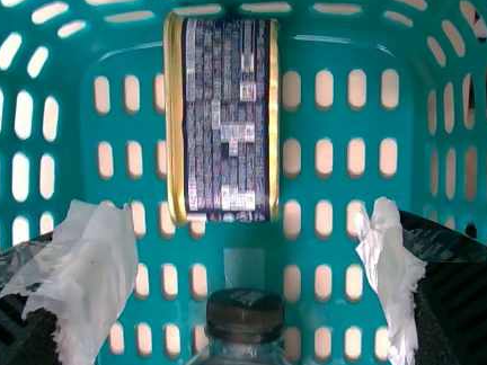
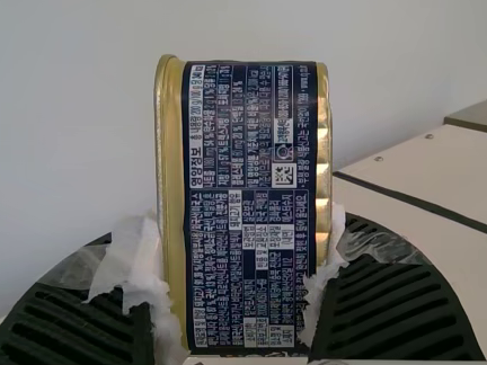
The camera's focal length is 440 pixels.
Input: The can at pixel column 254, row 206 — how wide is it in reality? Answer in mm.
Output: 45 mm
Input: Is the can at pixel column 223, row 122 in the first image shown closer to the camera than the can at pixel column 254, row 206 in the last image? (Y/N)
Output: N
